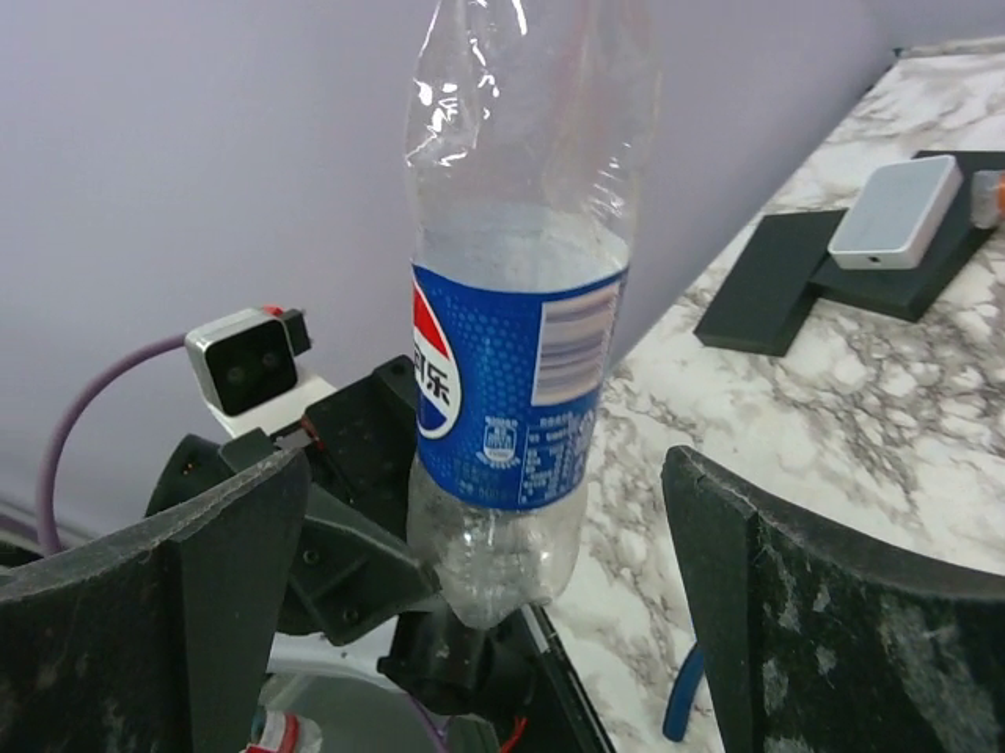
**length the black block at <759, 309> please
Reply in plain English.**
The object referred to as the black block at <759, 309> is roughly 16.3 cm long.

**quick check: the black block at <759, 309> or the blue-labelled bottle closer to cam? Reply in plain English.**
In the comparison between the black block at <759, 309> and the blue-labelled bottle, the closer to the camera is the blue-labelled bottle.

